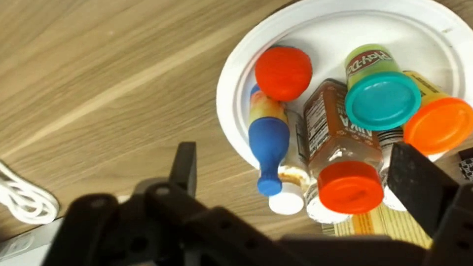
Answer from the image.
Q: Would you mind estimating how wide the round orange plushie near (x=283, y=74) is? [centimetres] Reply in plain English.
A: The breadth of the round orange plushie near (x=283, y=74) is about 4.3 cm.
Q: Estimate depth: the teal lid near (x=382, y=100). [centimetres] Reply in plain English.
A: The teal lid near (x=382, y=100) has a depth from the camera of 25.0 cm.
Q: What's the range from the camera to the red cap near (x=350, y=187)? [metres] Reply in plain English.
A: From where the picture was taken, the red cap near (x=350, y=187) is about 0.240 m away.
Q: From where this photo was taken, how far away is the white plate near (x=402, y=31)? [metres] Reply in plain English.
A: Looking through the camera, the white plate near (x=402, y=31) is about 0.276 m away.
